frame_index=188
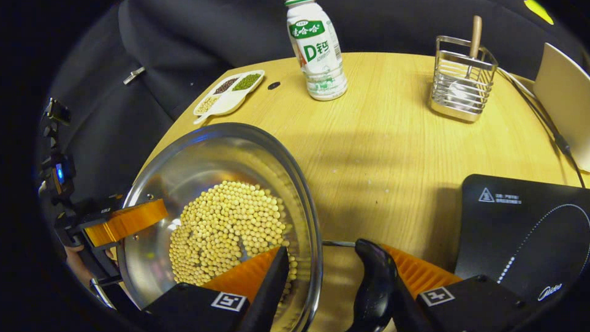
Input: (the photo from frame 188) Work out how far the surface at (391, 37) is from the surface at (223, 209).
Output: 616 millimetres.
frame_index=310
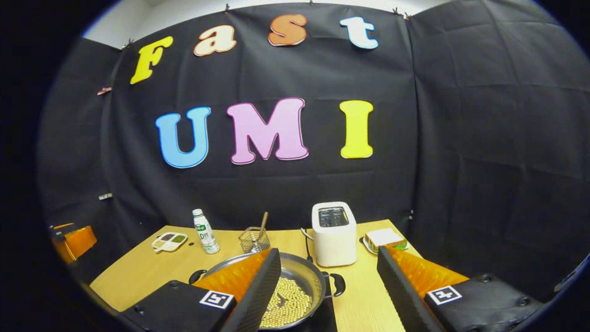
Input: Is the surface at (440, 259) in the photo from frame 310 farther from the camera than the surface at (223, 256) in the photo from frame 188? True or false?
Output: True.
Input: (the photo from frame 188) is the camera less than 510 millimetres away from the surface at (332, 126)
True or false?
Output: True.
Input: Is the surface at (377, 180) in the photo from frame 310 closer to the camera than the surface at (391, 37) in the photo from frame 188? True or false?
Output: False.
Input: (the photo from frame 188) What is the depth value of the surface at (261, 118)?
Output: 346 millimetres.
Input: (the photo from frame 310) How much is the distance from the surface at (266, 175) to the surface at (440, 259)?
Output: 1079 millimetres.
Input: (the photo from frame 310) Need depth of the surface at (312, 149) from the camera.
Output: 969 millimetres.
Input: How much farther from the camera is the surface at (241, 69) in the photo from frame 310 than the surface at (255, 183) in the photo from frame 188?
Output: 674 millimetres.
